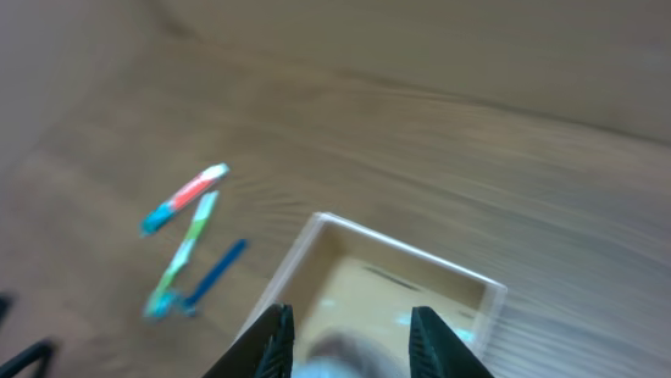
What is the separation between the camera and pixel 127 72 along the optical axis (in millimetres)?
882

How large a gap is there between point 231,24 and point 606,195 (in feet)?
2.27

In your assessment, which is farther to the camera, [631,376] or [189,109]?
[189,109]

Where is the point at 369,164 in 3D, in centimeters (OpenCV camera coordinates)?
(4.8, -3.6, 56.6)

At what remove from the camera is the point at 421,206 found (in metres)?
0.51

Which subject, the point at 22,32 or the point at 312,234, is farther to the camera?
the point at 22,32

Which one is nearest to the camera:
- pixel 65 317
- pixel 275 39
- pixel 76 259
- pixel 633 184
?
pixel 633 184

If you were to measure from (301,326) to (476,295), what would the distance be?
199 millimetres

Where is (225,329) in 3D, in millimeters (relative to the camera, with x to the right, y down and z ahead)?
(-134, 171, 486)

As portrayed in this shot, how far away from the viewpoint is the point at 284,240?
53.2 centimetres

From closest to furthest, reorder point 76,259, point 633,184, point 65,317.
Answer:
point 633,184, point 65,317, point 76,259

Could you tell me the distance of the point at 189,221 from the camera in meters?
0.59

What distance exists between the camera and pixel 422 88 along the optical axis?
24.24 inches

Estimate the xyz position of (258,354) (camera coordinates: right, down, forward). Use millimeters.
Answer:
(-13, 29, 69)

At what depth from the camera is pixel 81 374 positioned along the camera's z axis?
0.50 m

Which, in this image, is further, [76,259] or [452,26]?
[76,259]

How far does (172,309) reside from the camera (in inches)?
20.47

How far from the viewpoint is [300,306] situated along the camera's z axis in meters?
0.44

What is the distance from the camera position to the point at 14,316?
1.921 feet

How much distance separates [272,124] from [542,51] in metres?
0.41

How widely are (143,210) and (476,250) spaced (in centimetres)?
50.2

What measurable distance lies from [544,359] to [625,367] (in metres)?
0.07

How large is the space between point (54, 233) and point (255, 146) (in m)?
0.36
